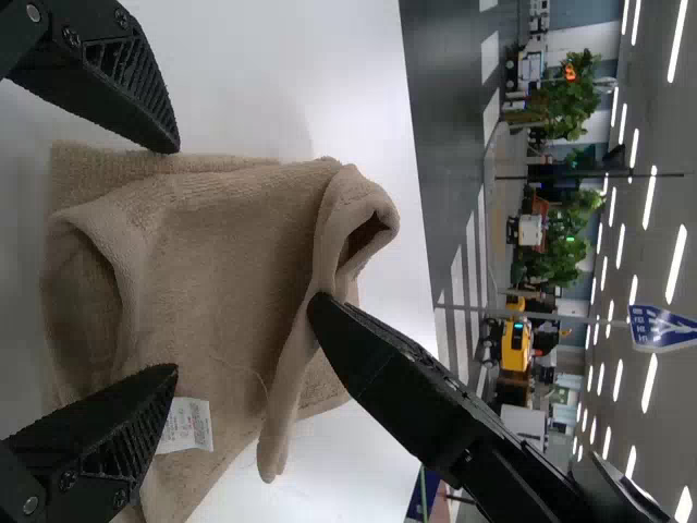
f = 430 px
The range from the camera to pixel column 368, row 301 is 48.3 centimeters.
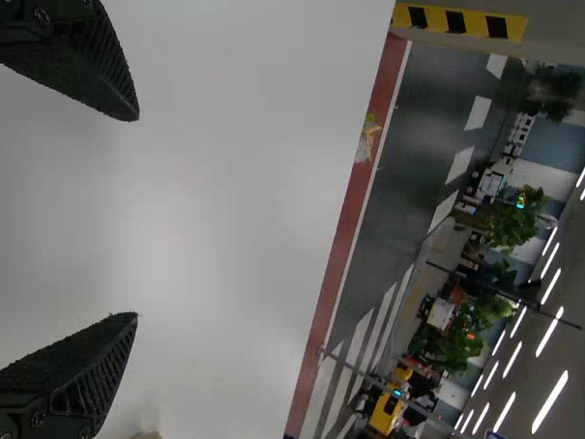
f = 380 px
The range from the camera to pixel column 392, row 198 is 404.2 centimeters.
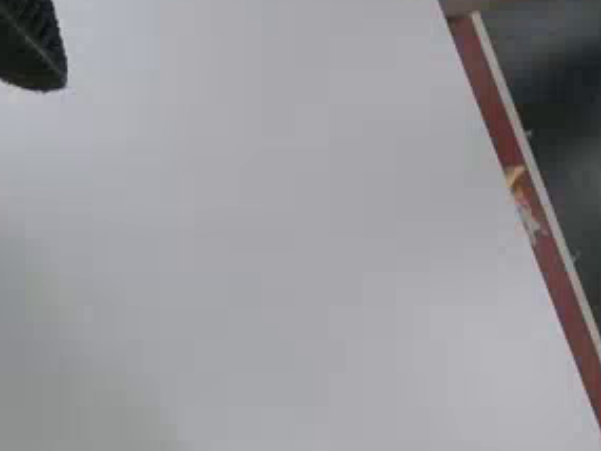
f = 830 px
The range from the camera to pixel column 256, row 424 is 32.3 centimeters.
